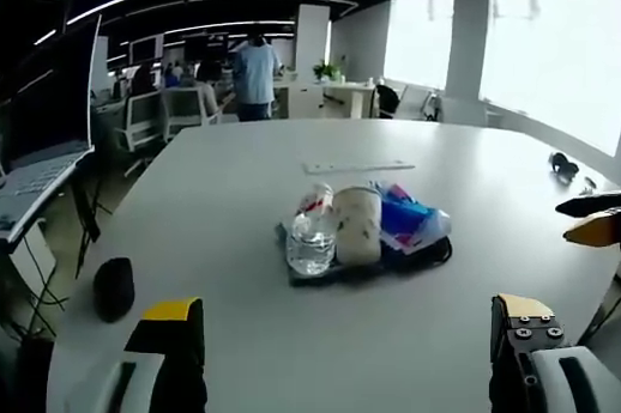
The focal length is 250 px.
Relative to the bottle at 311,237, how far left/right, up/down and forward/back is the white paper cup at 356,204, using the camera's directions? Report lengths in metres.

0.056 m right, 0.041 m up, 0.002 m back

In terms of width, is the white paper cup smaller than 0.027 m?

nope

Is a finger opening of 0.03 m wide enough for the bottle?

nope

